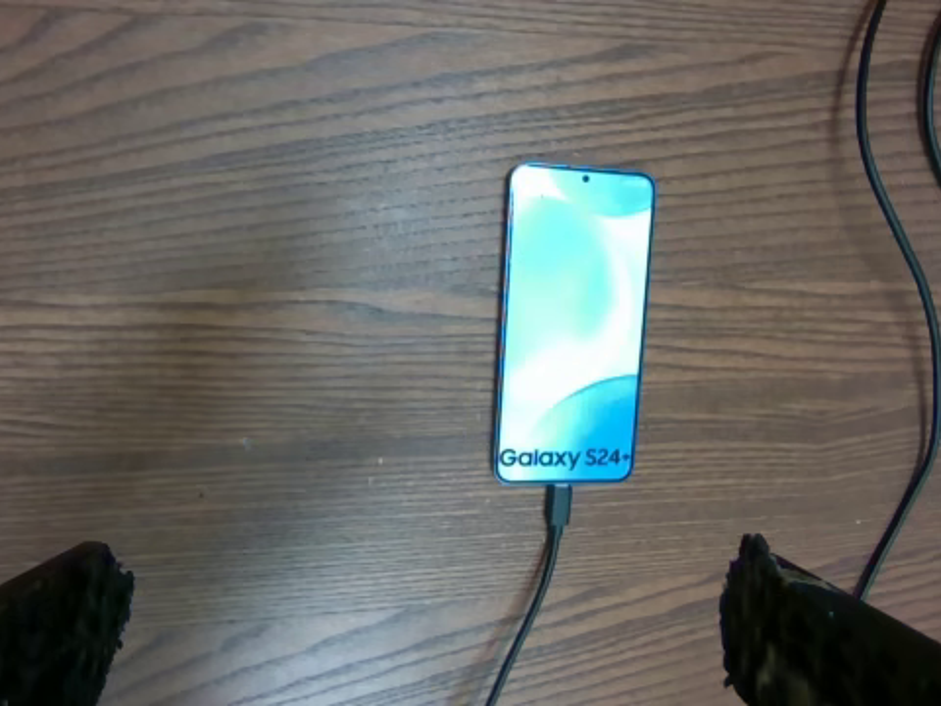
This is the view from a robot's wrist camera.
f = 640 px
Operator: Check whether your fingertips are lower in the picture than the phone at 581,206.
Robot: Yes
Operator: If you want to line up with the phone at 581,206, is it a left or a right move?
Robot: Right
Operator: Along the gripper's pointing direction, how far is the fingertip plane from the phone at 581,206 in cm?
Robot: Approximately 24.0 centimetres
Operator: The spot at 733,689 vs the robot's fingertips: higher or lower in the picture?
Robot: Lower
